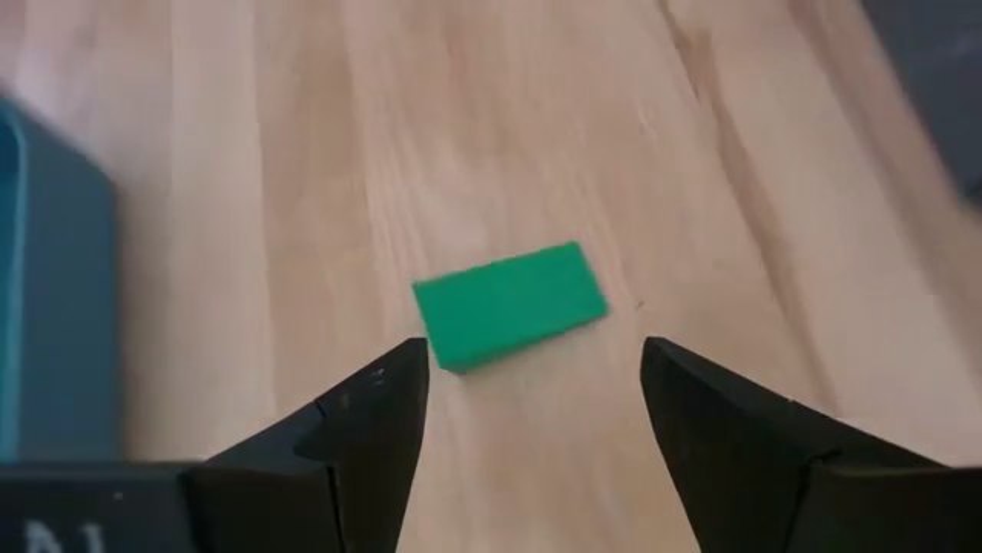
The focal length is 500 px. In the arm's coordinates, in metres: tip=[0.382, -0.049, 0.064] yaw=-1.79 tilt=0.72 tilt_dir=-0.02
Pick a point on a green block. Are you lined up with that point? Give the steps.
Green block: pixel (507, 304)
Going straight down, the gripper lands at: (558, 404)
Gap right in the picture ≈ -0.015 m
Gap up in the picture ≈ 0.031 m
Picture right, in the arm's axes = (cos(yaw), sin(yaw)) = (cos(-1.79), sin(-1.79)) = (-0.217, -0.976)
Picture up, in the arm's axes = (-sin(yaw), cos(yaw)) = (0.976, -0.217)
Move = gap right · picture right + gap up · picture up = -0.015 · (-0.217, -0.976) + 0.031 · (0.976, -0.217) = (0.034, 0.008) m
New position = tip + move = (0.382, -0.049) + (0.034, 0.008) = (0.416, -0.041) m
Length of the move = √(0.034² + 0.008²) = 0.035 m
Lined up (within 0.02 m)? 0.035 ≥ 0.02, so no
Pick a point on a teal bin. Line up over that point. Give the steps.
Teal bin: pixel (59, 378)
Going straight down, the gripper lands at: (558, 404)
Gap right in the picture ≈ -0.165 m
Gap up in the picture ≈ 0.006 m
Picture right, in the arm's axes = (cos(yaw), sin(yaw)) = (cos(-1.79), sin(-1.79)) = (-0.217, -0.976)
Picture up, in the arm's axes = (-sin(yaw), cos(yaw)) = (0.976, -0.217)
Move = gap right · picture right + gap up · picture up = -0.165 · (-0.217, -0.976) + 0.006 · (0.976, -0.217) = (0.042, 0.160) m
New position = tip + move = (0.382, -0.049) + (0.042, 0.160) = (0.424, 0.111) m
Length of the move = √(0.042² + 0.160²) = 0.165 m
Lined up before the move (within 0.02 m)? 0.165 ≥ 0.02, so no
